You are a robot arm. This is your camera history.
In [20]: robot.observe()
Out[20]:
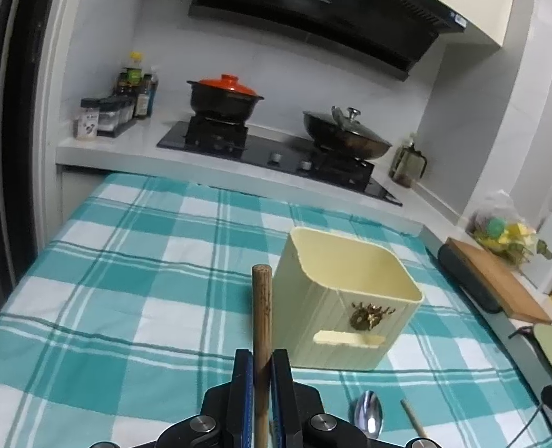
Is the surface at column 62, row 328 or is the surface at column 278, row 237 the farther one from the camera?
The surface at column 278, row 237.
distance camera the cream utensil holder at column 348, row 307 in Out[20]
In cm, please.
32.1cm.
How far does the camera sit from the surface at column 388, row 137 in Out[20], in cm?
136.3cm.
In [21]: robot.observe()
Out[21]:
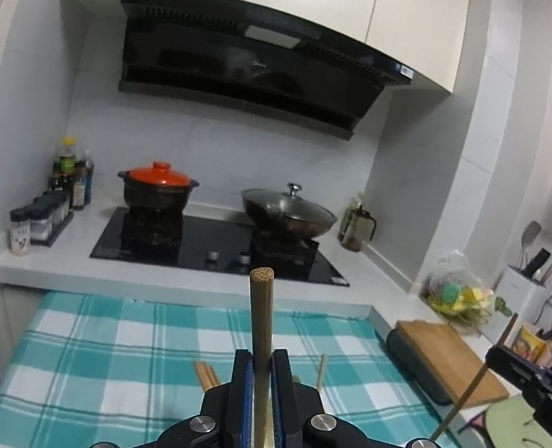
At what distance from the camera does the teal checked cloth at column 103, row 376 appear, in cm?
45.4cm.
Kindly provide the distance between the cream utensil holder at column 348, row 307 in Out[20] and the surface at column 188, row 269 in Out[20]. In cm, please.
25.0cm.
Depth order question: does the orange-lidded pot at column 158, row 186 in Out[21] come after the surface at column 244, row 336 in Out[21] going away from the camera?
Yes.
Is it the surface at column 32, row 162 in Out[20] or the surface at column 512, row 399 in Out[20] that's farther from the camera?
The surface at column 32, row 162 in Out[20].
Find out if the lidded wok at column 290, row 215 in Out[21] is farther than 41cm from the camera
Yes.
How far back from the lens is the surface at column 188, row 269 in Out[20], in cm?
46.4cm.
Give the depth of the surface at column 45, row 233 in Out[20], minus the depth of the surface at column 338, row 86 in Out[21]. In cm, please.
-36.4cm.
